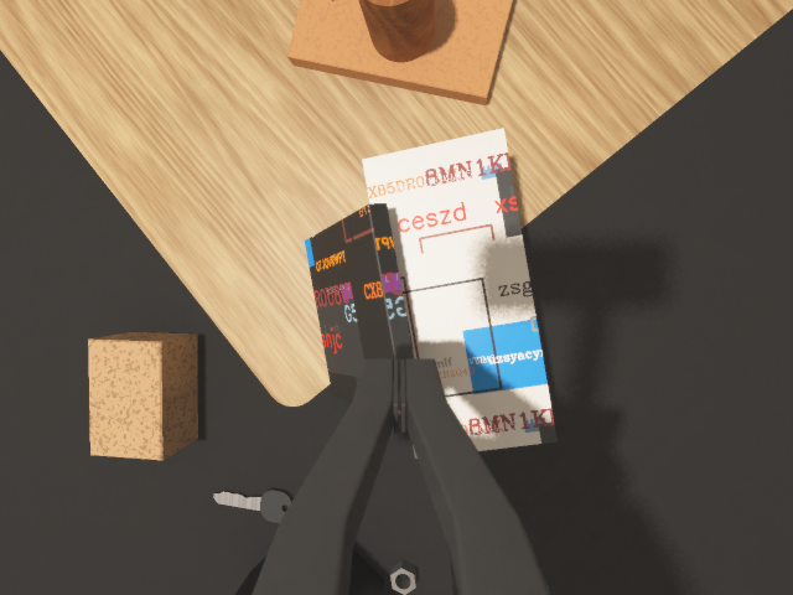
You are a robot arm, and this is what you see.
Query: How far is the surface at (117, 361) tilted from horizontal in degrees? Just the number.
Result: 0
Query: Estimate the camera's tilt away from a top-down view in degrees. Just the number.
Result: 8
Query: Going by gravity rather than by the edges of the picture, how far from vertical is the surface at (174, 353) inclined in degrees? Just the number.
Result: 0
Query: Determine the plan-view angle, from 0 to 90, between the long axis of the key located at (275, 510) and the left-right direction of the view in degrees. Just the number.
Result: 6
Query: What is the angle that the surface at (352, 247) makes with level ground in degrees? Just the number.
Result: 50
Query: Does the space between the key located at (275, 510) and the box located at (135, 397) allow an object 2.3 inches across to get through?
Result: No
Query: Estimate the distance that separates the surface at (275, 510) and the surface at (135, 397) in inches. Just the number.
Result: 3.8
